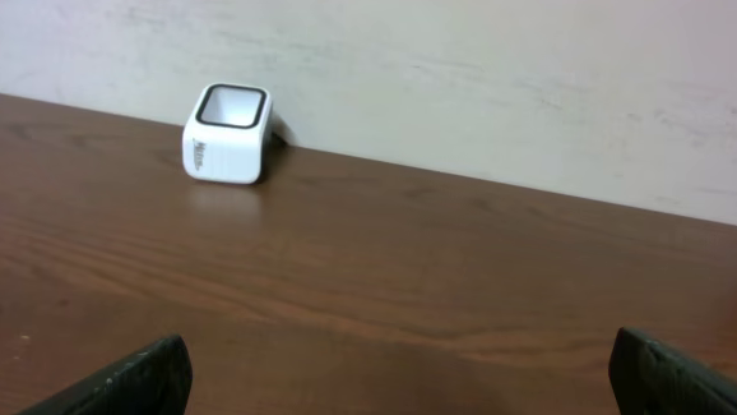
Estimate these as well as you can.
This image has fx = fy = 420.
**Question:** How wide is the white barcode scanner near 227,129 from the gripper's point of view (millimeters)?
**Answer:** The physical width of the white barcode scanner near 227,129 comes out to 91mm.

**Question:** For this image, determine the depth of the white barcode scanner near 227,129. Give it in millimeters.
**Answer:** In this image, the depth of the white barcode scanner near 227,129 is roughly 458mm.

